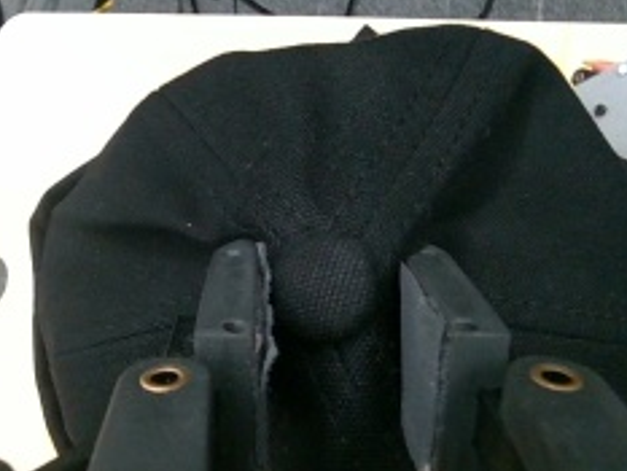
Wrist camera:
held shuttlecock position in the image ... Not in the image.
pixel of the cap ... (504, 184)
